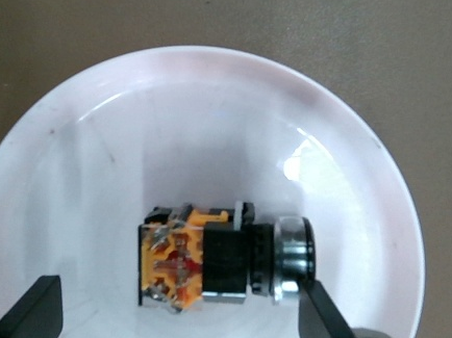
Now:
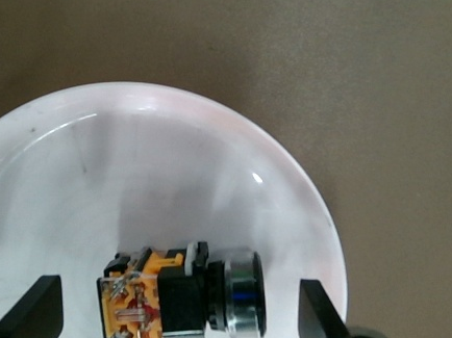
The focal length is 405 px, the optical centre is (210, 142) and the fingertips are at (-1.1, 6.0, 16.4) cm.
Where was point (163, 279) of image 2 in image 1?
[210, 232]
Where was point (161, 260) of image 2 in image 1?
[205, 216]
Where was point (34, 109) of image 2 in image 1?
[47, 107]
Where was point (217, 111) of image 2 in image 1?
[230, 60]
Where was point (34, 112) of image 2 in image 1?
[48, 111]
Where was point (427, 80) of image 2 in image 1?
out of view
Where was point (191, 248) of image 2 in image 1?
[237, 206]
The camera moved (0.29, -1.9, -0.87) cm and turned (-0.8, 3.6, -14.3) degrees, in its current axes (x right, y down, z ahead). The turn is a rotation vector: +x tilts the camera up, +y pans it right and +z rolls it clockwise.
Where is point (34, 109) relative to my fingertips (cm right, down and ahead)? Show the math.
Same point in image 1: (47, 107)
Lens distortion: small
Without the rotation = (47, 107) rotated by (0.8, -3.6, 14.3) degrees = (32, 57)
Disparity in y = 57 - 109 = -52 px
Pixels from centre = 57 - 142 = -85 px
Depth = (focal length * move down - pixels from centre * move ahead) / disparity = (405 * (-1.9) - (-85) * (-0.87)) / (-52) = (-769.5 - 73.95) / (-52) = -843.45 / (-52) = 16.2 cm
Right of the camera = (x - centre x) * depth / focal length = (34 - 210) * 16.2 / 405 = -7.0 cm
Down from the camera = (y - centre y) * depth / focal length = (109 - 142) * 16.2 / 405 = -1.3 cm
From the fingertips = (right, down, depth) - fingertips = (-7.0, -1.3, 16.2) - (-1.1, 6.0, 16.4) = (-5.9, -7.3, -0.2) cm
Is that point where the fingertips would close? no
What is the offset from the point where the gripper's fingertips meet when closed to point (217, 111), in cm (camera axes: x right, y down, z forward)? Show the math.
Same point in image 1: (230, 60)
Lens distortion: small
Without the rotation = (230, 60) rotated by (0.8, -3.6, 14.3) degrees = (225, 59)
Disparity in y = 59 - 111 = -52 px
Pixels from centre = 59 - 142 = -83 px
Depth = (focal length * move down - pixels from centre * move ahead) / disparity = (405 * (-1.9) - (-83) * (-0.87)) / (-52) = (-769.5 - 72.21) / (-52) = -841.71 / (-52) = 16.2 cm
Right of the camera = (x - centre x) * depth / focal length = (217 - 210) * 16.2 / 405 = 0.3 cm
Down from the camera = (y - centre y) * depth / focal length = (111 - 142) * 16.2 / 405 = -1.2 cm
From the fingertips = (right, down, depth) - fingertips = (0.3, -1.2, 16.2) - (-1.1, 6.0, 16.4) = (1.4, -7.2, -0.2) cm
Is that point where the fingertips would close? no
